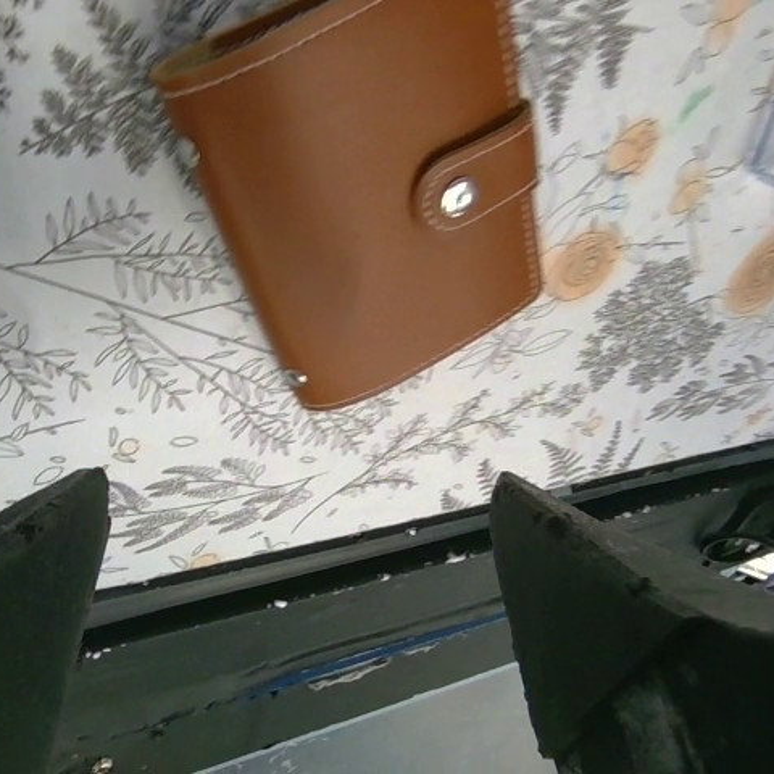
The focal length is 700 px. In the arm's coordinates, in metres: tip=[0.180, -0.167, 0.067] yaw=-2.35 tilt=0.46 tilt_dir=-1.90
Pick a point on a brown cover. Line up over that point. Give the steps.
Brown cover: pixel (344, 104)
Going straight down, the gripper lands at: (208, 340)
Gap right in the image ≈ 0.029 m
Gap up in the image ≈ 0.065 m
Image right, in the arm's axes = (cos(yaw), sin(yaw)) = (cos(-2.35), sin(-2.35)) = (-0.703, -0.711)
Image up, in the arm's axes = (-sin(yaw), cos(yaw)) = (0.711, -0.703)
Move = gap right * image right + gap up * image up = 0.029 * (-0.703, -0.711) + 0.065 * (0.711, -0.703) = (0.026, -0.066) m
New position = tip + move = (0.180, -0.167) + (0.026, -0.066) = (0.206, -0.233) m
Length of the move = sqrt(0.026^2 + (-0.066)^2) = 0.071 m
Already lined up (within 0.02 m)? 0.071 >= 0.02, so no
